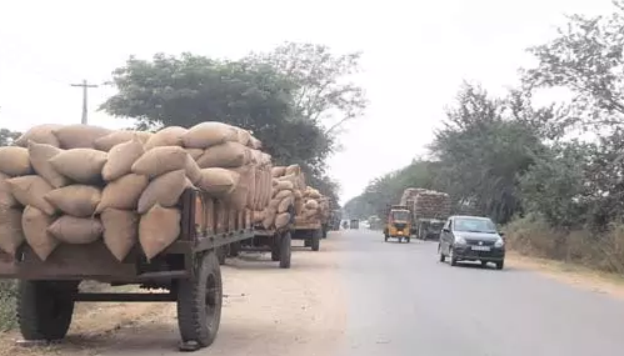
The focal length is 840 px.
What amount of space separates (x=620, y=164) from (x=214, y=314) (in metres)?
19.5

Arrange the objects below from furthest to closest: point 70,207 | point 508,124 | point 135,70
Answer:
point 508,124 → point 135,70 → point 70,207

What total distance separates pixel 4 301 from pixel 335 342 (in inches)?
172

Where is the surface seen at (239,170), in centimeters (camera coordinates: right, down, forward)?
(-91, -9, 1061)

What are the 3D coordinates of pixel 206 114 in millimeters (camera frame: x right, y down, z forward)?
(-4325, -2634, 34815)

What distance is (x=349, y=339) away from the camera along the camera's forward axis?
10.4 m

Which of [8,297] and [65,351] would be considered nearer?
[65,351]

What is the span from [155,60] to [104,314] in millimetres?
23607

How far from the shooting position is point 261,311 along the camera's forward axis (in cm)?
1324

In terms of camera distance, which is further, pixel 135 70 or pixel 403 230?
pixel 403 230

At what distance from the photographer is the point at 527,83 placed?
126ft

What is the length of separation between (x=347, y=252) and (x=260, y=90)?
801 cm

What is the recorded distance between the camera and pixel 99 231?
860cm

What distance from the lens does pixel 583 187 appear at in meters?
27.7

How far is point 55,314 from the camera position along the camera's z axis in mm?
9989

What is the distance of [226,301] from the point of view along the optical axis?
1456cm

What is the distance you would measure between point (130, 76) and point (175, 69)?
182 cm

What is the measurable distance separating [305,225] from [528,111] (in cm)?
1714

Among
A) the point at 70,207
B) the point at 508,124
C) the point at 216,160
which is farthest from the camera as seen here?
the point at 508,124

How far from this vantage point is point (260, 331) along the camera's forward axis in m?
11.1

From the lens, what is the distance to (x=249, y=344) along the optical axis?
10.0m

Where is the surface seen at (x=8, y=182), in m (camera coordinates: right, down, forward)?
(-3.08, 0.05, 8.69)

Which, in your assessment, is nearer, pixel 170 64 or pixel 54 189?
pixel 54 189
